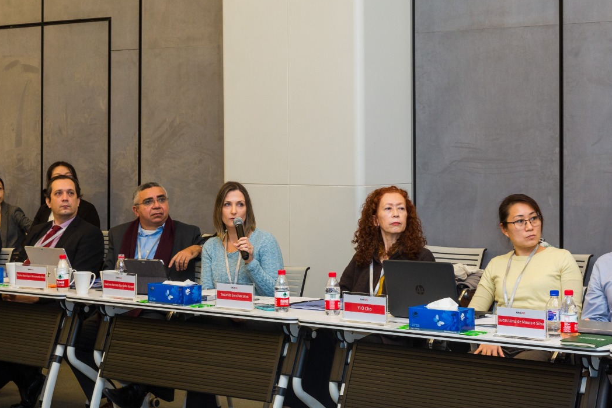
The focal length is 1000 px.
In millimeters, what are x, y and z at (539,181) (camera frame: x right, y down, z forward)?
(1453, -138, 6317)

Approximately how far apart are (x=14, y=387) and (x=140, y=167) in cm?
215

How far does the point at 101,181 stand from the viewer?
7905 mm

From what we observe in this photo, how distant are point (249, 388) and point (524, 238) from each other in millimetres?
1391

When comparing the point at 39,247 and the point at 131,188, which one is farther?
the point at 131,188

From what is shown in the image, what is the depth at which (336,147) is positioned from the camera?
6324 mm

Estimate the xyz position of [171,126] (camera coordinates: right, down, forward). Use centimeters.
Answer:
(-102, -59, 760)

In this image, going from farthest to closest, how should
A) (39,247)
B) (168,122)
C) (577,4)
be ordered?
(168,122) > (577,4) > (39,247)

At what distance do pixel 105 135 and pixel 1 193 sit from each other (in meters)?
0.95

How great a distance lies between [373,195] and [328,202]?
160 cm

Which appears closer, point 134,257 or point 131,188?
point 134,257

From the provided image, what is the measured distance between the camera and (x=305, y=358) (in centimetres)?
426

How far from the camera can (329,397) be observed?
14.5 ft

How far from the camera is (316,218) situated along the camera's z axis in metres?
6.40

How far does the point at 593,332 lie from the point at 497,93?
2.97m

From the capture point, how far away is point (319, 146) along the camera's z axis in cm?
638

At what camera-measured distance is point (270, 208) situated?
259 inches

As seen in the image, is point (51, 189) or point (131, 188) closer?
point (51, 189)

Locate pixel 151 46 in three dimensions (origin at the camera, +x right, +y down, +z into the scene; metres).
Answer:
(-1.18, -1.21, 7.67)

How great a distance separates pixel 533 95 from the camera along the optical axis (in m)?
6.31

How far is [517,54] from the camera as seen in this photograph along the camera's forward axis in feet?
20.9

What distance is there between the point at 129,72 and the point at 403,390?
15.2ft

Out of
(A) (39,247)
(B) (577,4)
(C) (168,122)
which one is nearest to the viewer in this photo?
(A) (39,247)
